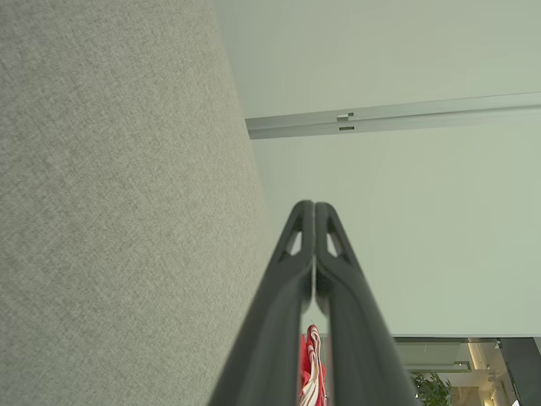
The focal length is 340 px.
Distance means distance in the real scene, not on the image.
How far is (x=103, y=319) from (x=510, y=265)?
3.836ft

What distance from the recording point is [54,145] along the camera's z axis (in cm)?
15.5

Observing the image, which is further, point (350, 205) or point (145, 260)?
point (350, 205)

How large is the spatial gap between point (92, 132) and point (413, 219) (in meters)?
0.896

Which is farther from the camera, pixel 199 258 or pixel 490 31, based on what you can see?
pixel 490 31

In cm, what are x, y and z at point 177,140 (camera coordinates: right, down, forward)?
(-6.5, -4.6, 25.1)

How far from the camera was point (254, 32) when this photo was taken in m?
0.646

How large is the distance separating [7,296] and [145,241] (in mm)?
80

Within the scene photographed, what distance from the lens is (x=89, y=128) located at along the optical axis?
174 millimetres

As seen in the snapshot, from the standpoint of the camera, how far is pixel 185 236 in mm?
256

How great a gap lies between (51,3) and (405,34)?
61.4 centimetres

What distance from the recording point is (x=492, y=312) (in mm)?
1158

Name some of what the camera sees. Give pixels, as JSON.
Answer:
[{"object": "garment", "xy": [311, 393]}]

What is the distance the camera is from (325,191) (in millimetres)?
897

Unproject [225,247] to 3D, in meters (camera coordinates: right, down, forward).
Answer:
(-0.040, 0.041, 0.323)

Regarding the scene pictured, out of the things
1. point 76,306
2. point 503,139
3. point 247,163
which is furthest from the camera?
point 503,139

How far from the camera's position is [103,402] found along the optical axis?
0.594ft

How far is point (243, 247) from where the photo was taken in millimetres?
373
